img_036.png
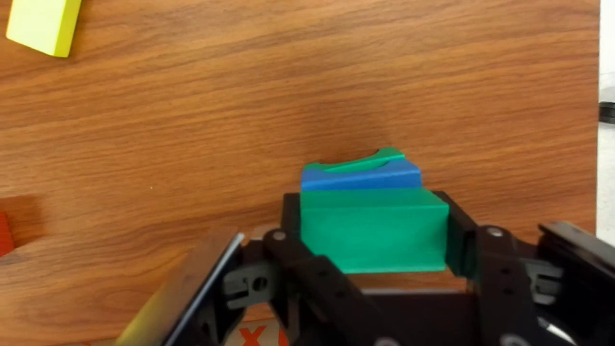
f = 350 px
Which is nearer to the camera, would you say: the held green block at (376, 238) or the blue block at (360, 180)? the held green block
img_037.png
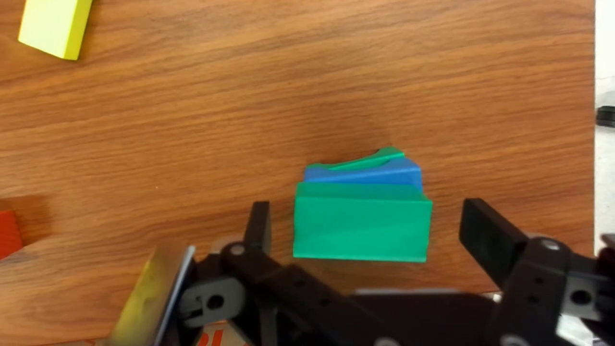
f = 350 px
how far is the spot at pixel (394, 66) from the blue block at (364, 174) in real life 8.2 cm
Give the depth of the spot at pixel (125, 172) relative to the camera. 24.3 cm
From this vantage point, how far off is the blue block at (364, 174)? 18.4 cm
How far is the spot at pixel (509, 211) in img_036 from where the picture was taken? 23.6 cm
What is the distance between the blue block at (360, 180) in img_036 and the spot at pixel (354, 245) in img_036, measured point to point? 4.5 cm
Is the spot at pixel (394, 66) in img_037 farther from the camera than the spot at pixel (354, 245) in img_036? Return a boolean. true
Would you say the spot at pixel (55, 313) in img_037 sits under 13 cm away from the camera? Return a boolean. false
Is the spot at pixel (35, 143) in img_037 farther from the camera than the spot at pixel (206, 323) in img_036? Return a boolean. true
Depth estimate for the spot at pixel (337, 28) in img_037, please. 21.9 cm
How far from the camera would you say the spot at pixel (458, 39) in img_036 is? 21.3 cm
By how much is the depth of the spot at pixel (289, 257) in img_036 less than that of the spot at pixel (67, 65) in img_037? 12.3 cm
